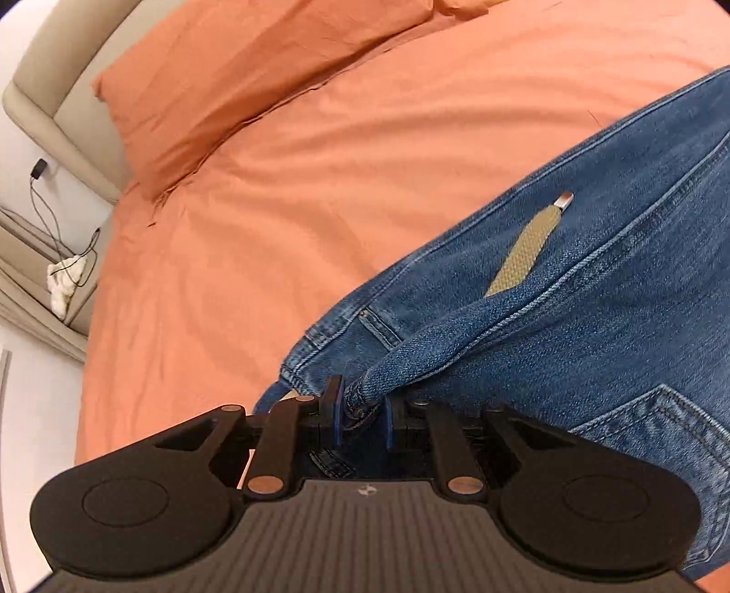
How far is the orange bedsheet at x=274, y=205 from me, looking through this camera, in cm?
That's 34.6 centimetres.
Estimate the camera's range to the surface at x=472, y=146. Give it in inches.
Around 9.9 inches.
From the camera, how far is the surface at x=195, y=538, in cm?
4.2 centimetres.
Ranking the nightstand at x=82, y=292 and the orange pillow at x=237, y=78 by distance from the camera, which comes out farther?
The nightstand, I'd say.
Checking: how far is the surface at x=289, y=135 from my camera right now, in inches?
The depth is 16.1 inches.
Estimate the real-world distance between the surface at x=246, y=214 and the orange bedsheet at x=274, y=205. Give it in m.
0.046 metres
